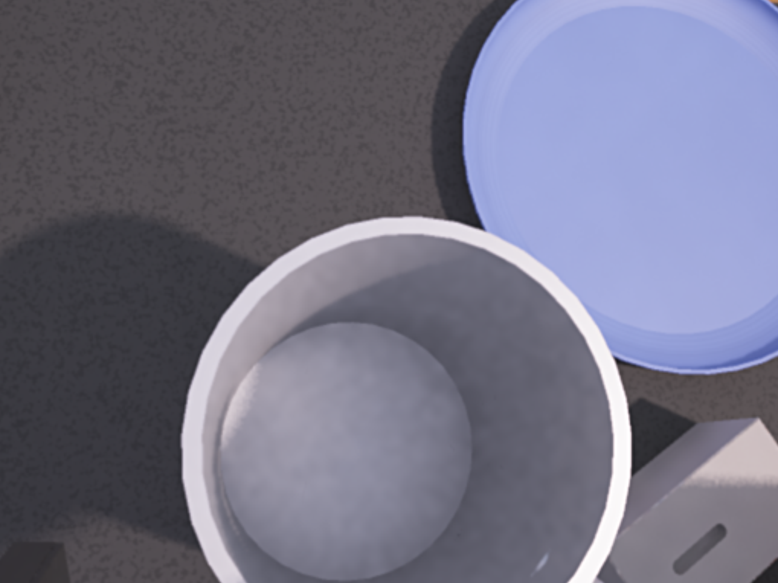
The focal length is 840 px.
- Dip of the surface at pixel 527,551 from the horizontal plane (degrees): 90
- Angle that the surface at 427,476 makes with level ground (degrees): 0
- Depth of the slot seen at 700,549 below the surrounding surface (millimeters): 4
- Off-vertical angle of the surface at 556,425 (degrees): 0
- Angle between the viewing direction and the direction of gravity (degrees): 14
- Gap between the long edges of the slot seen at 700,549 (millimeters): 4
